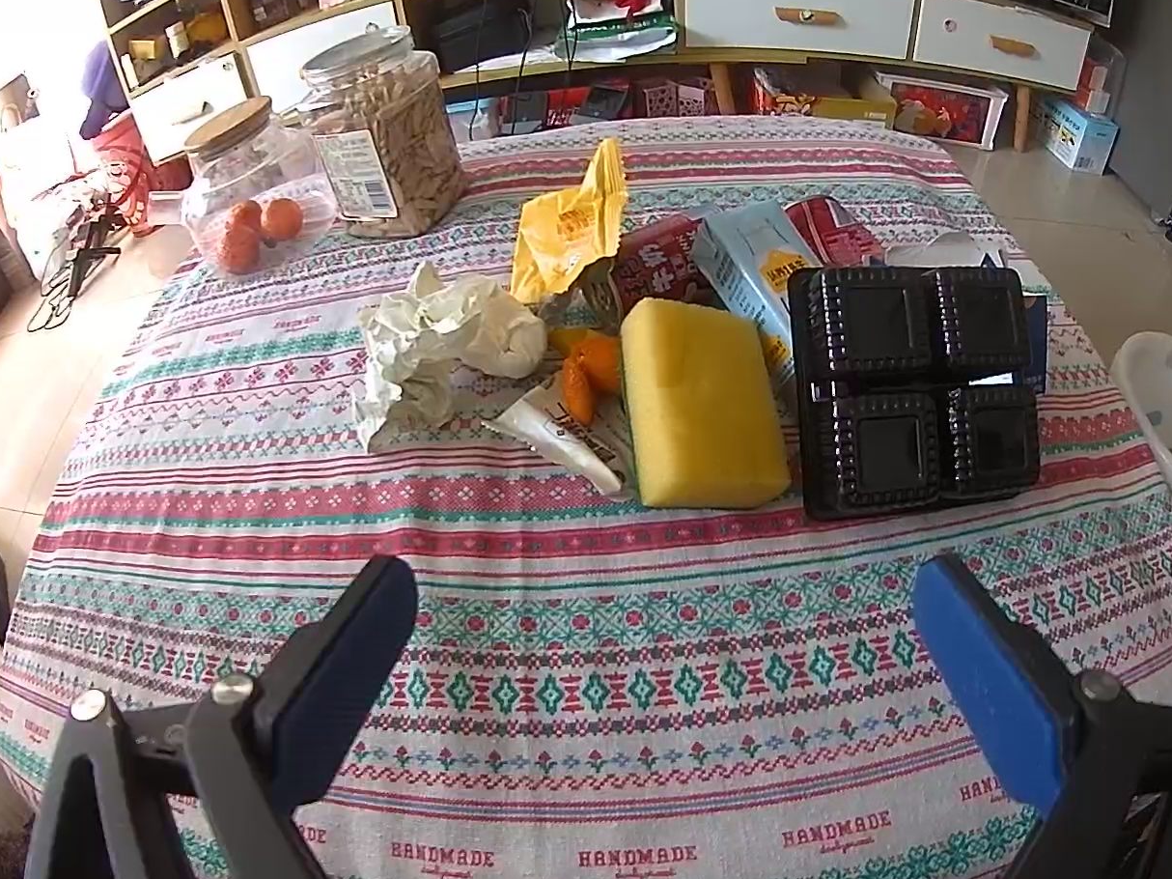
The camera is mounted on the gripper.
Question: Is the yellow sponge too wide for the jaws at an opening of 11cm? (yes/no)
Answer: No

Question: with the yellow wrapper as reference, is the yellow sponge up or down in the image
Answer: Down

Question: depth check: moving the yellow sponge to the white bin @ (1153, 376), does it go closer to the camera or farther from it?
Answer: Farther

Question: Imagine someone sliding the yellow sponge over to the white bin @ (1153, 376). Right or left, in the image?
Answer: Right

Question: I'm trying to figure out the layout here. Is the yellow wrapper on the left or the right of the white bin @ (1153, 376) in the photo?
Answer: Left

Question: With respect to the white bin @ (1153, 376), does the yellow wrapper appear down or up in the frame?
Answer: Up

